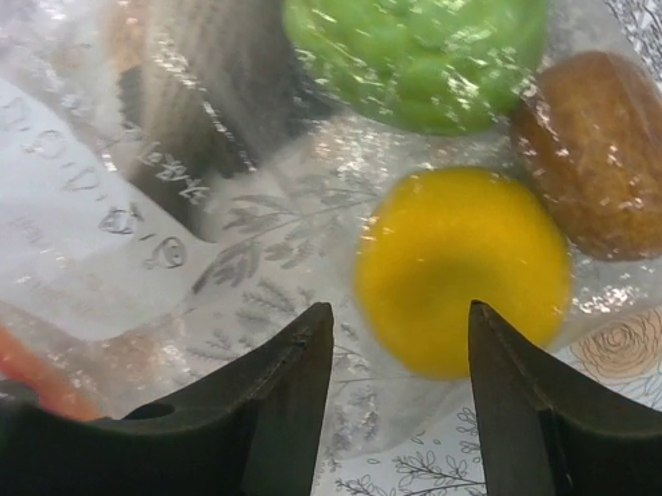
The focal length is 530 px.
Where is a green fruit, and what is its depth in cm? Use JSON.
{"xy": [417, 19], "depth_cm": 12.8}
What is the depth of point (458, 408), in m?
0.23
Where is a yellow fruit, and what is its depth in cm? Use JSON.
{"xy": [459, 235], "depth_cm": 15.9}
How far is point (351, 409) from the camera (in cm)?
23.8
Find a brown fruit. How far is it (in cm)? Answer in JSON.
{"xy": [605, 149], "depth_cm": 14.4}
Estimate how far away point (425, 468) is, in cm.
24.1
